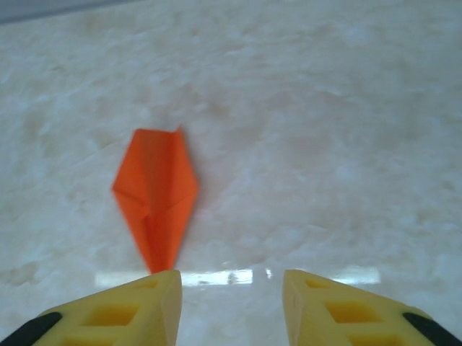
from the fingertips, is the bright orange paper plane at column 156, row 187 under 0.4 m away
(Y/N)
Y

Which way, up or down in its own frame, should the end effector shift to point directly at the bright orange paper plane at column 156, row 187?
down

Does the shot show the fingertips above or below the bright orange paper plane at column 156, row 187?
below

